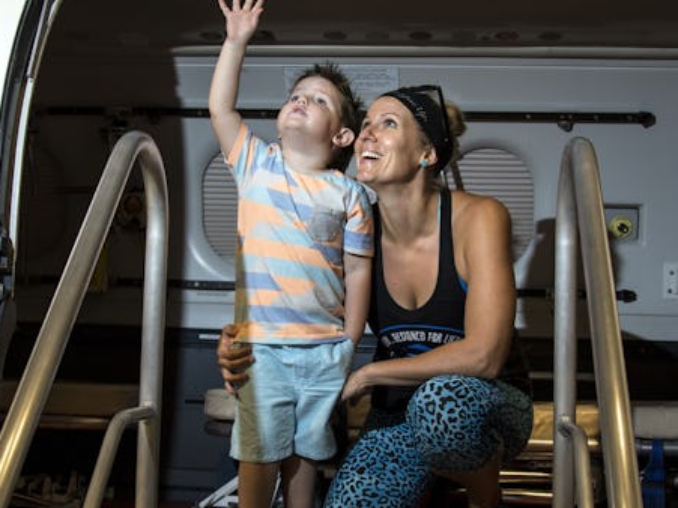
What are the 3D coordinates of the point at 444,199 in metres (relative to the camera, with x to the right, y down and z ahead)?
(0.28, -0.15, 3.10)

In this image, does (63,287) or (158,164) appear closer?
(63,287)

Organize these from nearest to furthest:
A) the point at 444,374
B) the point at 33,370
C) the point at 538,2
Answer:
the point at 33,370 → the point at 444,374 → the point at 538,2

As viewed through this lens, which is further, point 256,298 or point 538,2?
point 538,2

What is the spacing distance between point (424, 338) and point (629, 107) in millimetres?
2263

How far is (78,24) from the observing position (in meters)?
4.74

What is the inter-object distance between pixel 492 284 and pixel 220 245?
236cm

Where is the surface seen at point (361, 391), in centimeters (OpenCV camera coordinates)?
(6, 34, 289)

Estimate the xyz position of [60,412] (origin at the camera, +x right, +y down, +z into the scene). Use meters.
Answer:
(-1.13, 0.65, 4.74)

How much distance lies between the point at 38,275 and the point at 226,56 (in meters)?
2.40

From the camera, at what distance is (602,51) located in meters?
4.75

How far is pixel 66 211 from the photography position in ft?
16.7

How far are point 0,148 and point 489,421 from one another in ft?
4.48

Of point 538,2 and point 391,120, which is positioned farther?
point 538,2

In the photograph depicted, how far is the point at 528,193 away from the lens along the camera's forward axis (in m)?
4.92

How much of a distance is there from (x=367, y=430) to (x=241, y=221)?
0.63 meters

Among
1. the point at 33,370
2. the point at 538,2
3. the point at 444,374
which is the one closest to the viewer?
the point at 33,370

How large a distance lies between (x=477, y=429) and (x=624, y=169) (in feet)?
8.36

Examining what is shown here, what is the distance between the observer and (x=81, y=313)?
5.04m

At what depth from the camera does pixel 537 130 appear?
16.0 feet

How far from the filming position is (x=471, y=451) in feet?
8.63

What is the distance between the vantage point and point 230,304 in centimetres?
497

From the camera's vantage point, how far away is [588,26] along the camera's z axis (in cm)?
456
